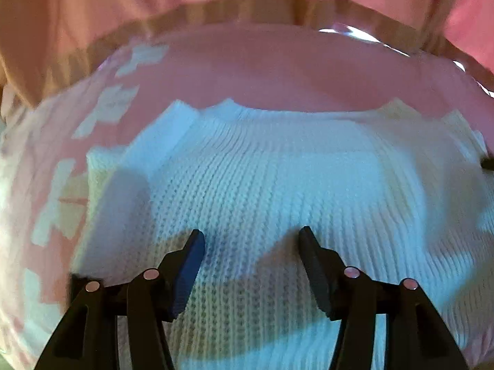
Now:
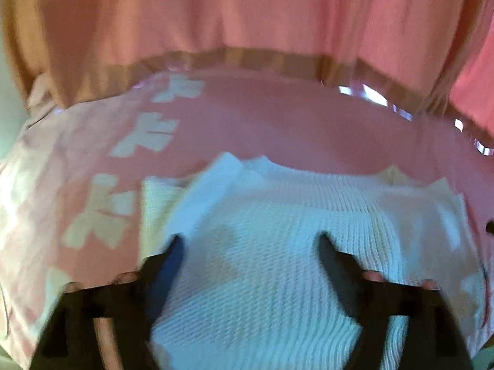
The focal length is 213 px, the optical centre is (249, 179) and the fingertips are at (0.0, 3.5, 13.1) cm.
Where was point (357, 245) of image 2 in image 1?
[365, 199]
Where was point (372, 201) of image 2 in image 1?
[377, 138]
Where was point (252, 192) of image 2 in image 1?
[212, 142]
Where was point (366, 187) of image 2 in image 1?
[367, 121]
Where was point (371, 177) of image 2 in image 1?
[372, 112]
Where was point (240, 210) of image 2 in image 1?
[196, 167]
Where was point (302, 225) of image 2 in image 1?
[282, 178]
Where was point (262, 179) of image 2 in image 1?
[226, 126]
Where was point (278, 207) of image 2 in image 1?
[249, 158]
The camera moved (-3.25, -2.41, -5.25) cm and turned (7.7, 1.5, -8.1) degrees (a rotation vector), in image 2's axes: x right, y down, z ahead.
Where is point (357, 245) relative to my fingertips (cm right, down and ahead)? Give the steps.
Same point in image 1: (365, 199)
Lens distortion: too large to triangulate
Depth by eye ≈ 16.8 cm
Right of the camera ≈ 9.7 cm
Down from the camera ≈ 6.0 cm
Offset = (right, down, depth) − fingertips = (9.7, 6.0, 16.8) − (0.0, 3.5, 13.1) = (9.7, 2.5, 3.7) cm
Between the fingers? no
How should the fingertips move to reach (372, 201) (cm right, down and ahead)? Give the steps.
Same point in image 1: (377, 138)
Lens distortion: too large to triangulate
Depth by eye ≈ 20.4 cm
Right of the camera ≈ 13.4 cm
Down from the camera ≈ 2.4 cm
Offset = (right, down, depth) − fingertips = (13.4, 2.4, 20.4) − (0.0, 3.5, 13.1) = (13.4, -1.1, 7.3) cm
Between the fingers? no
